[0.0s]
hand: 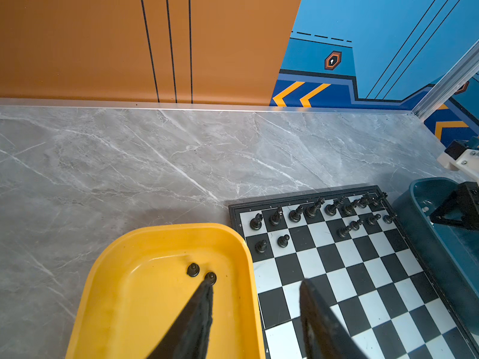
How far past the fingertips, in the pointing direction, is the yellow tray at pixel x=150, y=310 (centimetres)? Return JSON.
{"result_cm": 8.7}
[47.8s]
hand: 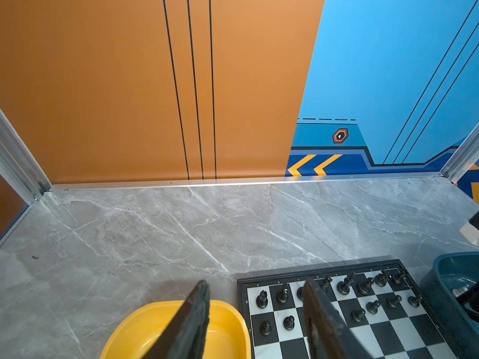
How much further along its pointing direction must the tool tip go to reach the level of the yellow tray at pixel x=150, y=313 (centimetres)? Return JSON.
{"result_cm": 9.8}
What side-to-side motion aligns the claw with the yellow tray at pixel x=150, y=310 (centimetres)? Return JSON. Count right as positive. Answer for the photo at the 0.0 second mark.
{"right_cm": -12.4}
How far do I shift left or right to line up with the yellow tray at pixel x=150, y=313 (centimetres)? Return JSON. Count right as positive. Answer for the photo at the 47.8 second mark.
{"right_cm": -13.4}
